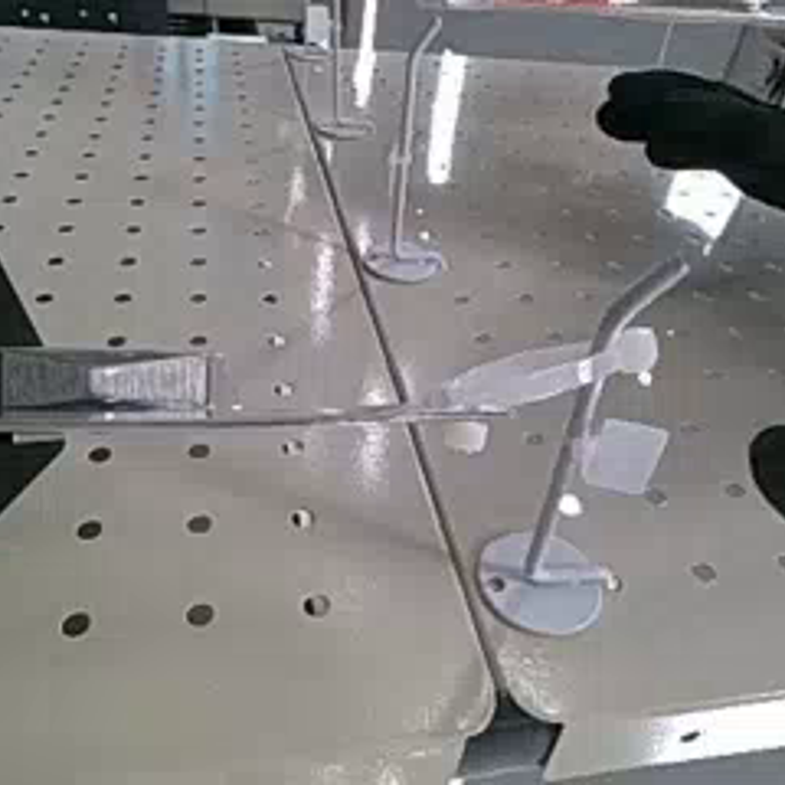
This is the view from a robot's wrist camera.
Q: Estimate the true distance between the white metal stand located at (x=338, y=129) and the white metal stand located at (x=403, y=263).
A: 7 in
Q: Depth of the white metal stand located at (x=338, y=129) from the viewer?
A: 18 in
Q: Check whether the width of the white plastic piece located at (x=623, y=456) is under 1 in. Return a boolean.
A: True
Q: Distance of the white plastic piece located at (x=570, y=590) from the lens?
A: 7 in
